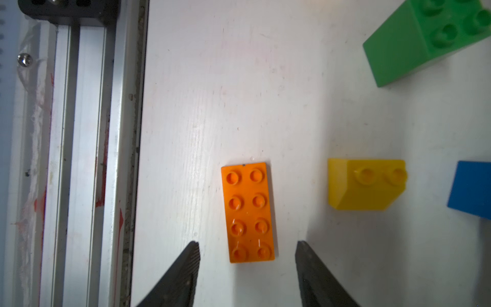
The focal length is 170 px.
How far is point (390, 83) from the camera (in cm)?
12.3
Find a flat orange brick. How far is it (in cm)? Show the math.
Position in the image: (248, 212)
Edges: (225, 215), (270, 211)
Span in the image = √((270 - 225)² + (215 - 211)²) = 45 px
Real span ≈ 3.2 cm
Depth = focal length × real span / span in the image = 170 × 3.2 / 45 = 12.1 cm
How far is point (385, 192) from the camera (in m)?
0.099
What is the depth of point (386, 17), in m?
0.123
